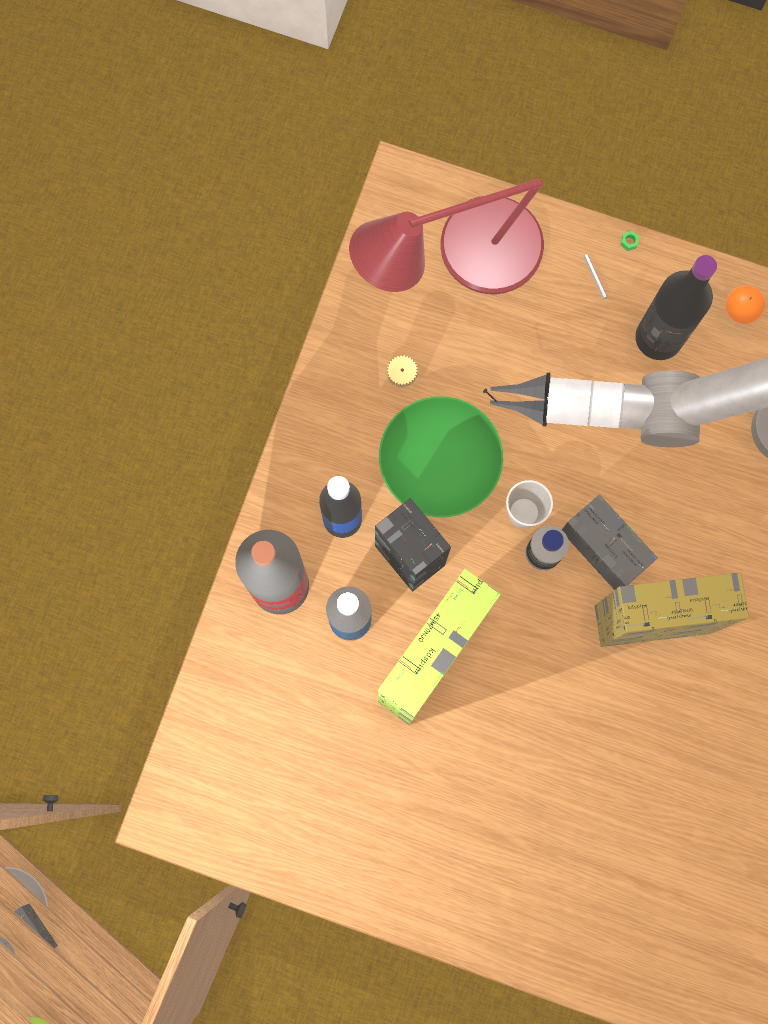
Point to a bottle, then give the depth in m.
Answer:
[547, 548], 1.907 m

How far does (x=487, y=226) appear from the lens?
2.103 meters

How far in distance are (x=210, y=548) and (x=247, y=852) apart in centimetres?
106.3

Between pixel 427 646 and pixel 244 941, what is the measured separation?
4.317 ft

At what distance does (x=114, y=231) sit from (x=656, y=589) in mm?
1749

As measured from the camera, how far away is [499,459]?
2003 millimetres

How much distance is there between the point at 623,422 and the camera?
6.326 ft

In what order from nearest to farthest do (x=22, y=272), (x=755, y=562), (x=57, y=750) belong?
(x=755, y=562) → (x=57, y=750) → (x=22, y=272)

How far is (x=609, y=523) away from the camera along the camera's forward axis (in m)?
1.954

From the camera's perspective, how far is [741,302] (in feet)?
6.704

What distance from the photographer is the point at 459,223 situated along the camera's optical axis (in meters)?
2.104

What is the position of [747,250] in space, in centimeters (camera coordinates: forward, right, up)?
(303.3, 83.3, 59.9)

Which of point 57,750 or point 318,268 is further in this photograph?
point 318,268

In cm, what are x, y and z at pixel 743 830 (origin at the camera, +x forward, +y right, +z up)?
(194.2, 52.7, -46.7)

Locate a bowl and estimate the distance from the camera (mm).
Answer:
(441, 456), 2044 mm

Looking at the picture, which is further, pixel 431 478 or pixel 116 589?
pixel 116 589

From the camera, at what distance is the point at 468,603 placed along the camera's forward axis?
169.6cm

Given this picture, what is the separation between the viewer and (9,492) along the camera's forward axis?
2914 millimetres

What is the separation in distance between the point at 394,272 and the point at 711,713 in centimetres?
80.3
